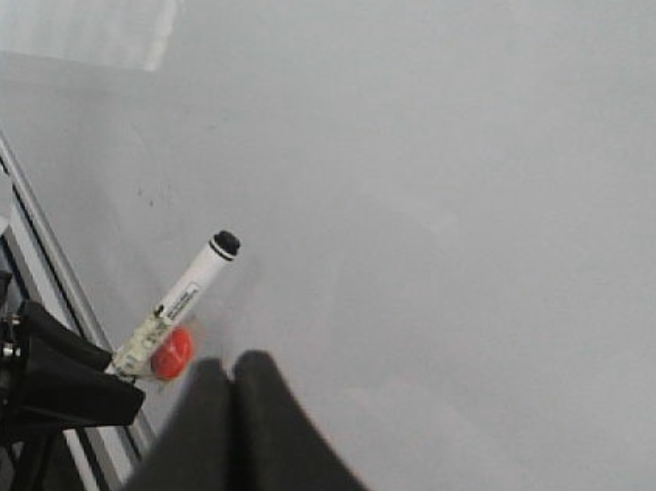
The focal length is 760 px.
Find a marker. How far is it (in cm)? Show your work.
Position in the image: (132, 358)
Edges: (124, 374), (236, 238)
Apparent span = √((236 - 124)² + (374 - 238)²) = 176 px
Actual span ≈ 9.0 cm
Depth = focal length · actual span / apparent span = 760 · 9.0 / 176 = 38.9 cm
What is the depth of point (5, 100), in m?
0.814
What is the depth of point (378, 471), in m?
0.331
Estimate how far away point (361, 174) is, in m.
0.348
